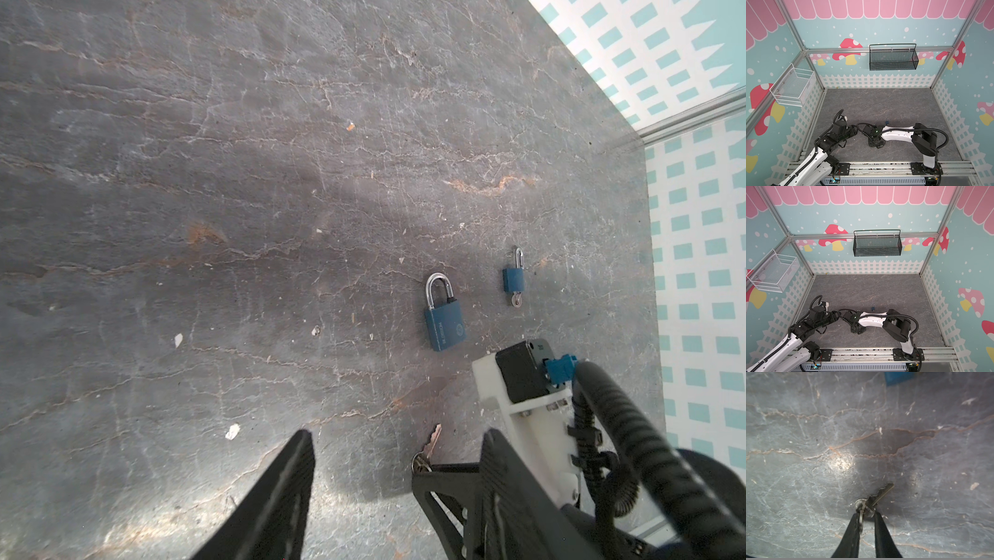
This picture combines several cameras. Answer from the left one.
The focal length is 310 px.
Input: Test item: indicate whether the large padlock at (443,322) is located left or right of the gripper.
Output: It's right for the large padlock at (443,322).
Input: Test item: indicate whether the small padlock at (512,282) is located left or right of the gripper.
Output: It's right for the small padlock at (512,282).
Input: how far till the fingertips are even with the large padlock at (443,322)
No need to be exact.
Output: Roughly 0.17 m.
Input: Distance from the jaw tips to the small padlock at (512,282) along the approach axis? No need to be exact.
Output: Something like 0.25 m.
